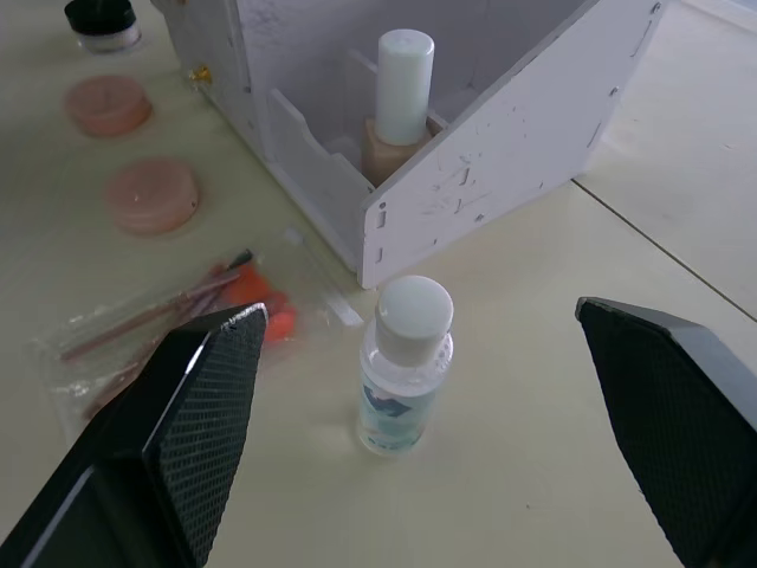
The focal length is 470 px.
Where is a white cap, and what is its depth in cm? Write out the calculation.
Position in the image: (414, 308)
Edges: (397, 363), (425, 279)
Size in the image = sqrt((425 - 397)^2 + (363 - 279)^2) = 89 px
Physical size: about 2.8 cm
Distance from the camera = focal length * physical size / size in the image = 470 * 2.8 / 89 = 14.8 cm
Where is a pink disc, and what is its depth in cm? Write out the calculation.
Position in the image: (150, 195)
Edges: (111, 212), (194, 181)
Size in the image = sqrt((194 - 111)^2 + (212 - 181)^2) = 89 px
Physical size: about 5.0 cm
Distance from the camera = focal length * physical size / size in the image = 470 * 5.0 / 89 = 26.4 cm
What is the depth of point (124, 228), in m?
0.274
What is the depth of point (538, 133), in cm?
25.4
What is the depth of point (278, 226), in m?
0.286
